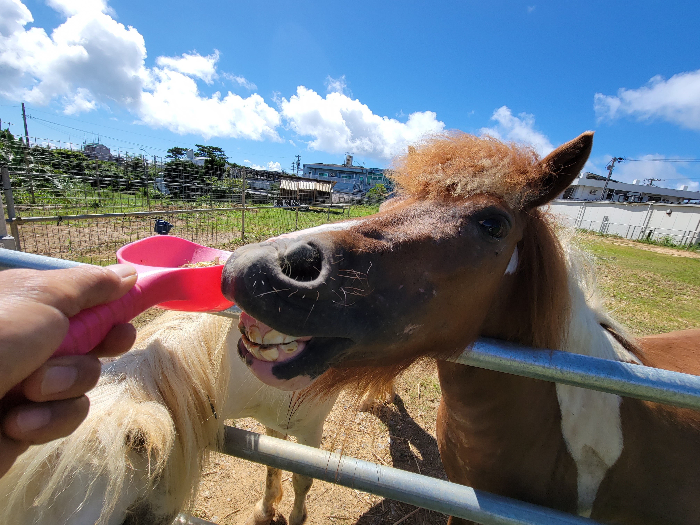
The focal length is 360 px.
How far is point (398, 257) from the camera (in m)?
0.359
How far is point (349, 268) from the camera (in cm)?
32.7
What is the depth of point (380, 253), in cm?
35.2
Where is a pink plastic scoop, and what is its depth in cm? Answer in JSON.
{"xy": [152, 288], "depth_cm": 31.7}
